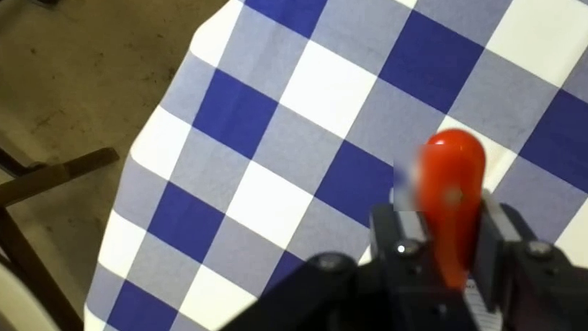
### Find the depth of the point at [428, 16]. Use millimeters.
Roughly 280 millimeters.

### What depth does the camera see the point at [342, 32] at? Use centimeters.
Somewhere near 30 centimeters.

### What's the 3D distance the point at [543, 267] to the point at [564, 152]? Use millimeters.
I get 181 millimeters.

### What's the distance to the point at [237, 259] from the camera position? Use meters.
Estimated at 0.36 meters.

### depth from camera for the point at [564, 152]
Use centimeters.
27 centimeters.

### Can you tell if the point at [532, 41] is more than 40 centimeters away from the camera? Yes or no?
No

